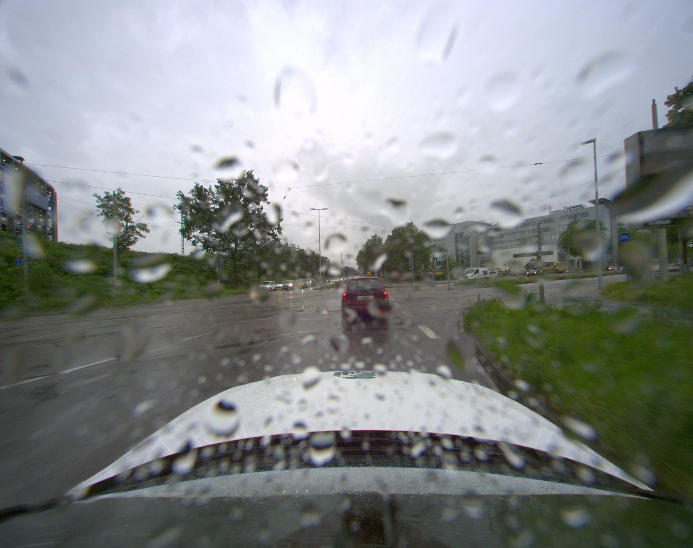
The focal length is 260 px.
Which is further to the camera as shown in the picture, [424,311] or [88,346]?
[424,311]

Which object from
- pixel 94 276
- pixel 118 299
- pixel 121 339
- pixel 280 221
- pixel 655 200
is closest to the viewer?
pixel 121 339

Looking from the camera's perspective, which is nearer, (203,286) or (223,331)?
(223,331)

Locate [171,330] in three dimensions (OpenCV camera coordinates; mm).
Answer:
(-5725, 1807, 8250)

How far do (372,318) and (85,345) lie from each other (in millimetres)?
7618

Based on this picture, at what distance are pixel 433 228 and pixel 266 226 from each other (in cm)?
3330

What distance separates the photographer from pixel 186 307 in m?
16.1

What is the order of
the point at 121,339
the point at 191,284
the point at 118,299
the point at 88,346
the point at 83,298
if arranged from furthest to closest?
the point at 191,284 > the point at 118,299 > the point at 83,298 > the point at 121,339 > the point at 88,346

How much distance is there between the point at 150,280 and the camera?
30.3m

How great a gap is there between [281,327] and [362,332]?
2.51 meters

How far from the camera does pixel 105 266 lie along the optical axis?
1105 inches

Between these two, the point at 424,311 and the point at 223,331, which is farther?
the point at 424,311

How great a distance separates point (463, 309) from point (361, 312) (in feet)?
9.93

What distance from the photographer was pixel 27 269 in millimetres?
17945

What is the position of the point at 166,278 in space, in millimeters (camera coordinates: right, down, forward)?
(-23619, 786, 33104)

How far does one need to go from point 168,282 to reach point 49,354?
3254cm

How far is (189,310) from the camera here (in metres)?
13.6

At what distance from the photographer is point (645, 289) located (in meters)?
10.9

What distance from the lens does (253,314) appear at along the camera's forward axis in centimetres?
1110

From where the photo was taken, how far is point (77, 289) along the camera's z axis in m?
20.2

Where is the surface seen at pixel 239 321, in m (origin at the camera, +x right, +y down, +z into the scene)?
(-4.04, 1.76, 9.38)

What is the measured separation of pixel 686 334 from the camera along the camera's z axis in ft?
12.8

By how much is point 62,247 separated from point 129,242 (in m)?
5.46
